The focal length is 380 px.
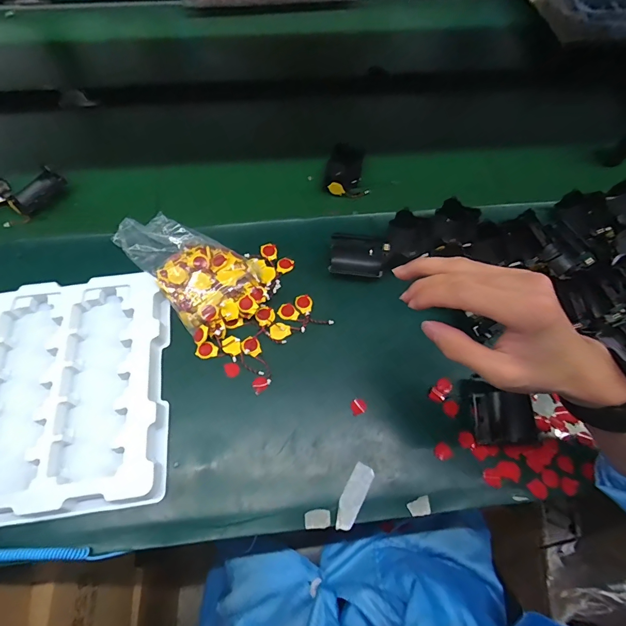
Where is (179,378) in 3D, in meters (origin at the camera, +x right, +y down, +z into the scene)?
(-0.145, 0.072, 0.414)

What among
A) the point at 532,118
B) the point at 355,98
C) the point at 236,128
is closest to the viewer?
the point at 532,118

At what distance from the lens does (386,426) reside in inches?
15.52

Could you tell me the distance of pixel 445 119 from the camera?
1.065 meters

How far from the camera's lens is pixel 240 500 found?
36.7cm

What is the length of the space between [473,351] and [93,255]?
0.436 meters

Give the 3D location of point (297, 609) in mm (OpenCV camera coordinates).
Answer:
(-18, 343, 440)

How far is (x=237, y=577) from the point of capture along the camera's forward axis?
0.489m

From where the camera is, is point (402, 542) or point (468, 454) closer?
point (468, 454)

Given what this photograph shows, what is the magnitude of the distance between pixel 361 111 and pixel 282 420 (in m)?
1.070

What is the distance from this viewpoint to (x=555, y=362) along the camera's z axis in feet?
0.849

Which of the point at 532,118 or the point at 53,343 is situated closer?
the point at 53,343

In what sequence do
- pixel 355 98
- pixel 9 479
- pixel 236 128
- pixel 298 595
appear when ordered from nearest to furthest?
pixel 9 479 < pixel 298 595 < pixel 355 98 < pixel 236 128

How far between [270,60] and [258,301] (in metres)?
0.974

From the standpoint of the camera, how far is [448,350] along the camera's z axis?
27.9cm

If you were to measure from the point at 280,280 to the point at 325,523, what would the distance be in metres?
0.267

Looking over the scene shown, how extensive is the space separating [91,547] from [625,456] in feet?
1.515

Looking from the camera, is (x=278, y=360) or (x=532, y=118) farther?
(x=532, y=118)

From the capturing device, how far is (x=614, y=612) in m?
0.613

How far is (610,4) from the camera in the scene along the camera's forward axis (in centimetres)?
69.2

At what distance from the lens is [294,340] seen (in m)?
0.434

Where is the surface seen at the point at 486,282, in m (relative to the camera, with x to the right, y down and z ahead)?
(0.121, -0.021, 0.266)

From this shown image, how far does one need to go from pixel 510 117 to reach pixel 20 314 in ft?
3.610
